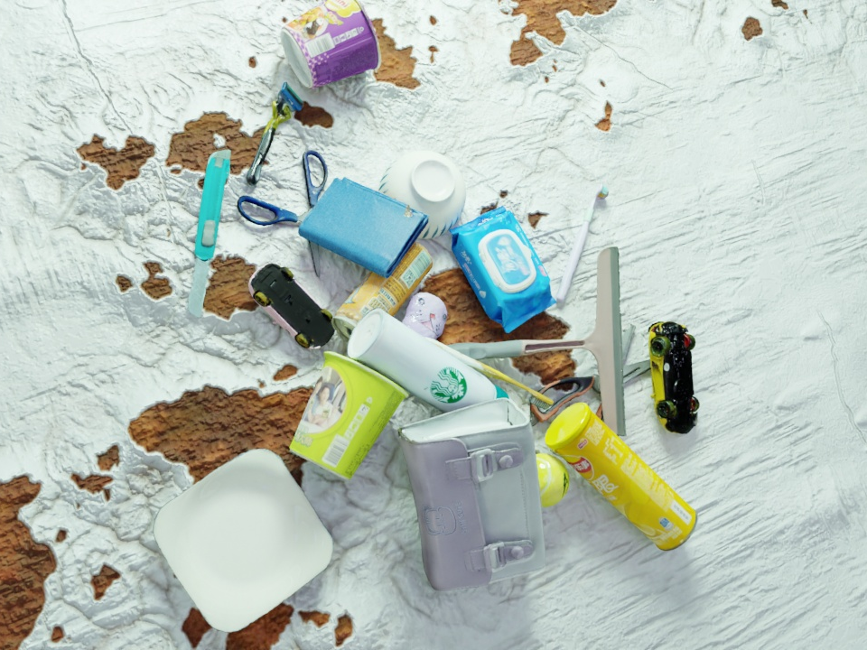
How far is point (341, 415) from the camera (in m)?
0.91
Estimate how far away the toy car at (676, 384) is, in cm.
112.5
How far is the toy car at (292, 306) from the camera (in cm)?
101.0
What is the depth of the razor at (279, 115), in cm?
106.1
